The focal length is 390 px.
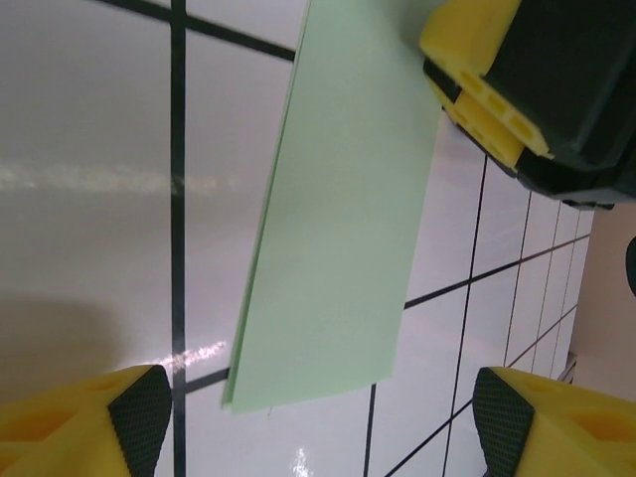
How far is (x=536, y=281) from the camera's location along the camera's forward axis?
37.4 cm

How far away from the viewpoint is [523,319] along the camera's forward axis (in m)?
0.362

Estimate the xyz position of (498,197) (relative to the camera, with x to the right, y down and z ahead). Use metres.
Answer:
(0.124, -0.030, 0.267)

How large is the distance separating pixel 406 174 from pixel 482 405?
4.48 inches

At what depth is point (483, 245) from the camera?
262 mm

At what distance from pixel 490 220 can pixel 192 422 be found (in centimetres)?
22.2

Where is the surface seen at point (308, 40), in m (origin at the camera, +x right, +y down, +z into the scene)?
(-0.002, -0.065, 0.127)

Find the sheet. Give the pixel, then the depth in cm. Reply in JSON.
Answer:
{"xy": [338, 229], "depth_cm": 15.3}

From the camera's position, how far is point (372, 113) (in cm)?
15.6

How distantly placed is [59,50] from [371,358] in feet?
0.530

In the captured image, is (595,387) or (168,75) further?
(595,387)

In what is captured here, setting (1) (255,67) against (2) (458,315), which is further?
(2) (458,315)

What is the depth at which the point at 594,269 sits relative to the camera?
0.589 meters

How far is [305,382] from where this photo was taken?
6.06 inches

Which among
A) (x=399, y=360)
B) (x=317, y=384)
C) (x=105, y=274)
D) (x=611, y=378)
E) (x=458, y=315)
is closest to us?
(x=105, y=274)

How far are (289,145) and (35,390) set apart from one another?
0.094 meters

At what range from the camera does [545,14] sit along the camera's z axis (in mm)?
114

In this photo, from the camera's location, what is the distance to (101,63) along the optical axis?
0.086 meters
